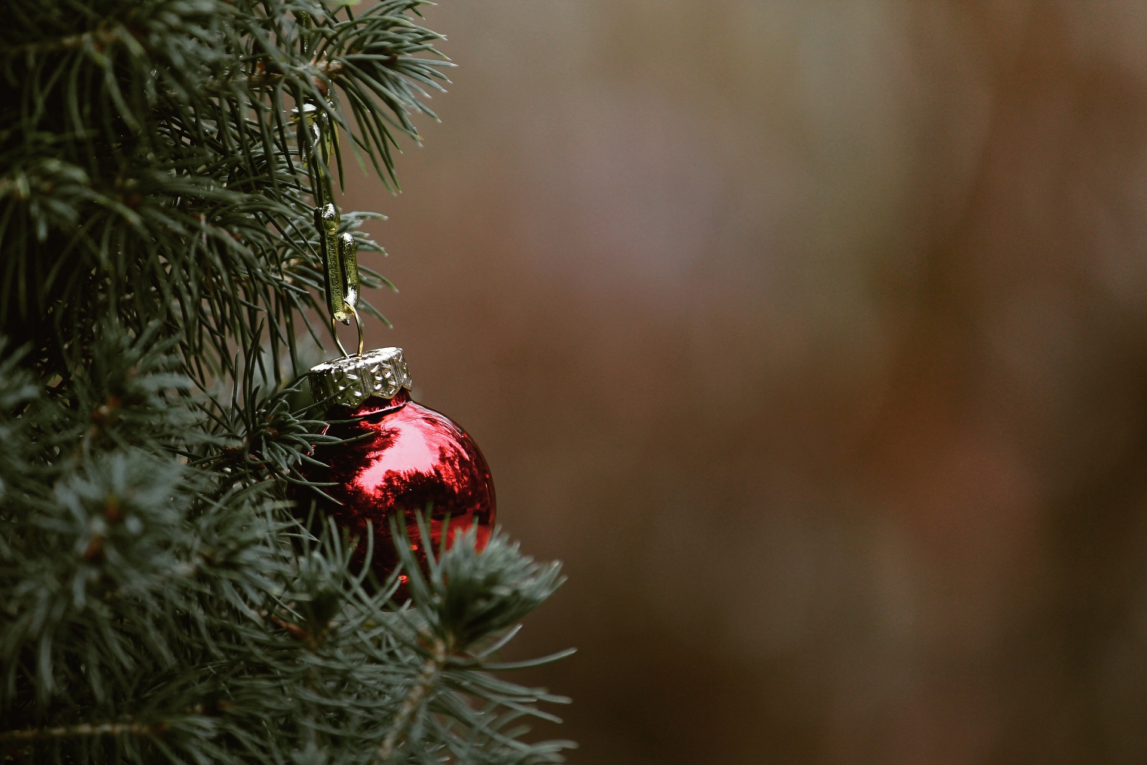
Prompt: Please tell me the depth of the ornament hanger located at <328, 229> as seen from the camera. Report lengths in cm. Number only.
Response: 20.1

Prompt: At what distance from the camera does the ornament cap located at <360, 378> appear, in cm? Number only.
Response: 19.8

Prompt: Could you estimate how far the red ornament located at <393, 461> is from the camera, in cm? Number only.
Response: 19.4

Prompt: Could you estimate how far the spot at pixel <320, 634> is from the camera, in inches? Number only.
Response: 6.6

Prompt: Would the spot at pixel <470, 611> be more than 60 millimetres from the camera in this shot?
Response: yes

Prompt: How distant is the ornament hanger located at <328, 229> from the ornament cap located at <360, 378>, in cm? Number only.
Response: 2.7

